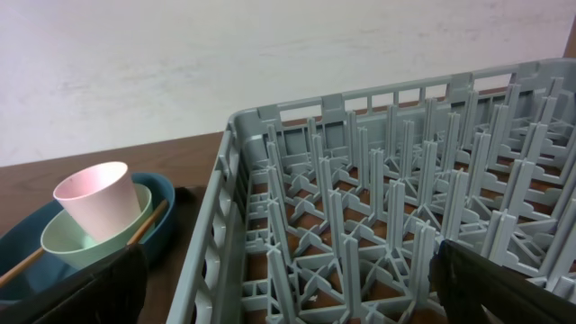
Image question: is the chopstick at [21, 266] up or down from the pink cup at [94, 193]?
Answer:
Down
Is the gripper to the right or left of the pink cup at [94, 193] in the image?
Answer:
Right
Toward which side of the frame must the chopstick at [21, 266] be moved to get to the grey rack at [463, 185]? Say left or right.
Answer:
Right
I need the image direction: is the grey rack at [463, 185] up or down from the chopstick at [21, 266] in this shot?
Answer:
Up
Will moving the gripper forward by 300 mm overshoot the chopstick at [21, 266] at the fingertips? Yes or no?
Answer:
Yes
